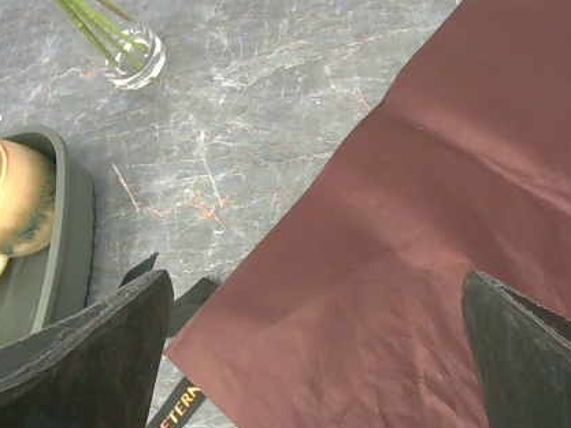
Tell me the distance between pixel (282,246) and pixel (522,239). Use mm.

About 176 mm.

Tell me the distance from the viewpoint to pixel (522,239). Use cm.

About 35 cm.

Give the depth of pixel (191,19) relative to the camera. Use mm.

About 575 mm.

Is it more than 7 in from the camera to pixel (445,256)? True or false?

True.

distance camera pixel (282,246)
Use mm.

About 419 mm.

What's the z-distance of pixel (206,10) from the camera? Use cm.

About 57 cm.

